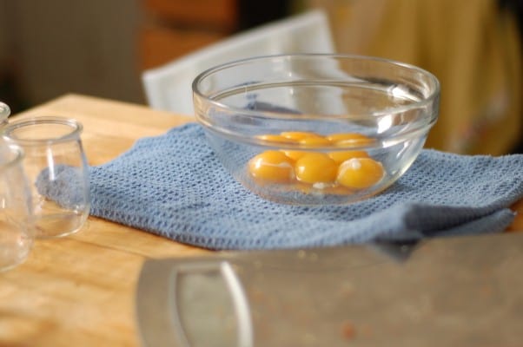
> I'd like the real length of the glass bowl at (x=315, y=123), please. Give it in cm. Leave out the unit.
19.2
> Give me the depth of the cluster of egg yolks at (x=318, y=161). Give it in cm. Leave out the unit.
93.6
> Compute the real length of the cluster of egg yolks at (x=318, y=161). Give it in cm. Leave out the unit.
10.5
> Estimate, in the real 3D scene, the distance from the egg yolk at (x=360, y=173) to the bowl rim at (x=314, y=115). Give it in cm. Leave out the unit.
7.2
